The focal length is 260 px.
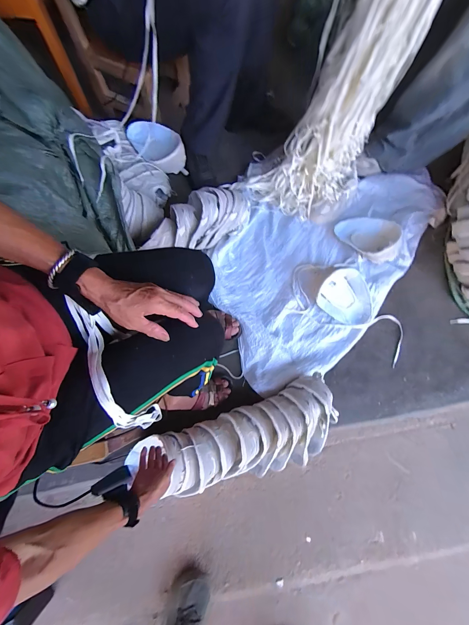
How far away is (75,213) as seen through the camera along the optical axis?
27.91 inches

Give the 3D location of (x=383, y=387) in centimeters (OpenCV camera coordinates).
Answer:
(49.0, 25.6, 87.9)

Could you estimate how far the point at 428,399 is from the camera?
2.875ft

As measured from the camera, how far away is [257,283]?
973mm

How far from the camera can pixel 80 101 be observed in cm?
112.2

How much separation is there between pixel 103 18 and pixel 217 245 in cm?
85.1

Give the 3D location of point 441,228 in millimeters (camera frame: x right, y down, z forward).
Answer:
(771, -308, 1053)

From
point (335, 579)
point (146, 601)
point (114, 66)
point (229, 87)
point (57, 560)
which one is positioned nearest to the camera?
point (57, 560)

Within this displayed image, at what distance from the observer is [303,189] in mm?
1071

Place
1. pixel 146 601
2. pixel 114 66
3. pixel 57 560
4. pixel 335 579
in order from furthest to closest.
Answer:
pixel 114 66 → pixel 335 579 → pixel 146 601 → pixel 57 560

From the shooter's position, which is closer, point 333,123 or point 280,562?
point 280,562

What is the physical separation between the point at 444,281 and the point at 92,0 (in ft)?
5.140

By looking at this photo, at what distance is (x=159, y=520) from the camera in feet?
2.398

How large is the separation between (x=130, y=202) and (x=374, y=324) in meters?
0.968

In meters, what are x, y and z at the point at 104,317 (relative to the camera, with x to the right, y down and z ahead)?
(-0.232, 0.012, 0.442)

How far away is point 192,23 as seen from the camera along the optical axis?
0.738m

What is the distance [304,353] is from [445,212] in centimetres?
80.3

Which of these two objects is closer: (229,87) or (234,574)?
(234,574)

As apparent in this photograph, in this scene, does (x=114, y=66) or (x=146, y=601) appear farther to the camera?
(x=114, y=66)

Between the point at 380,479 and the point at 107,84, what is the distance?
5.955 feet

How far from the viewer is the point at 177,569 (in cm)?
68.9

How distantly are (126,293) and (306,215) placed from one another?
0.928m

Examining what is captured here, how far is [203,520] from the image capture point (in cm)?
73.8
